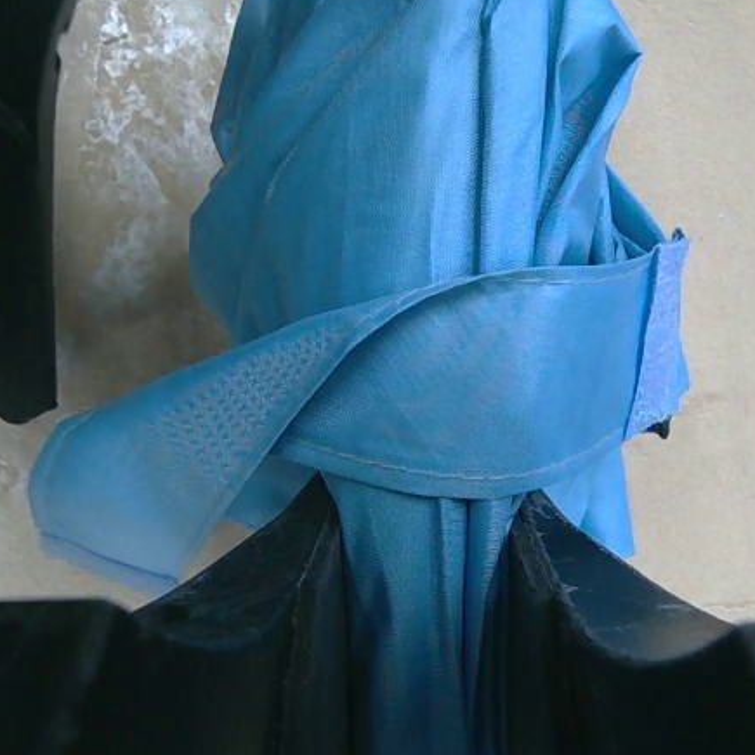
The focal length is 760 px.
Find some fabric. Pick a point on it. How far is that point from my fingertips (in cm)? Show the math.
Where the fingertips would meet: at (430, 514), depth: about 14.8 cm
Fabric: at (438, 264), depth: about 9.4 cm
Forward = object depth - fingertip depth = 9.4 - 14.8 = -5.4 cm
Right of the fingertips: about 0.2 cm
Down from the fingertips: about -4.0 cm
Distance = sqrt(forward^2 + right^2 + down^2) = sqrt((-5.4)^2 + 0.2^2 + (-4.0)^2) = 6.7 cm
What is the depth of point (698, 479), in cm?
30.4
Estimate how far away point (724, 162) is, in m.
0.297
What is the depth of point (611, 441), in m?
0.113
